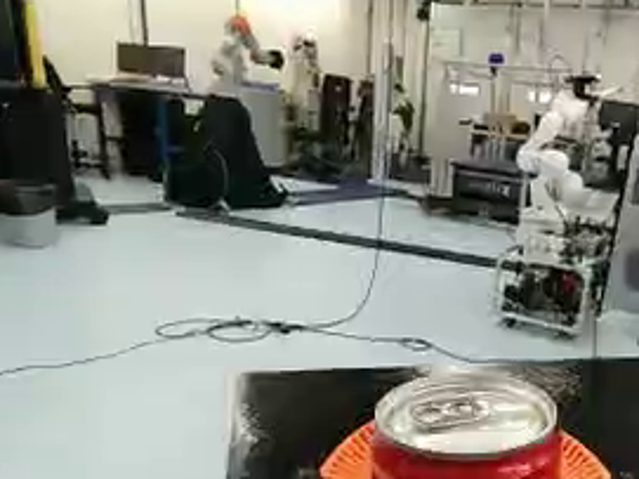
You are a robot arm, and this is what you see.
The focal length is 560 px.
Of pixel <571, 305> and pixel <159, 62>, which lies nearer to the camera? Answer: Pixel <571, 305>.
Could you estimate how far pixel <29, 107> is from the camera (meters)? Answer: 4.05 metres.
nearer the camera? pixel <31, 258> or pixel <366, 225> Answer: Pixel <31, 258>.
